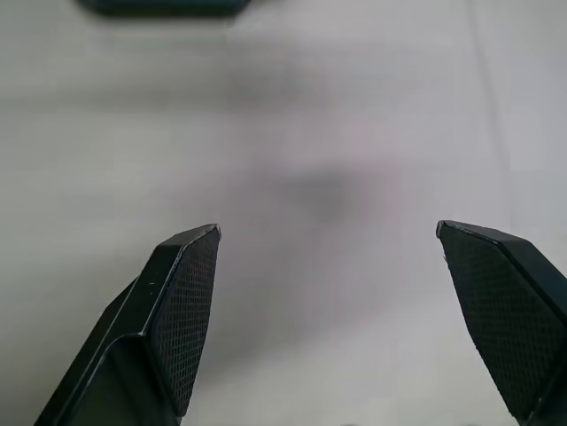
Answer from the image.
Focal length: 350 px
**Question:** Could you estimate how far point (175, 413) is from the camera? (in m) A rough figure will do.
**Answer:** roughly 0.07 meters

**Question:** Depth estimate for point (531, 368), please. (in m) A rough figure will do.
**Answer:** roughly 0.06 meters

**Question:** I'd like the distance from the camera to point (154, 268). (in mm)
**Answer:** roughly 69 millimeters

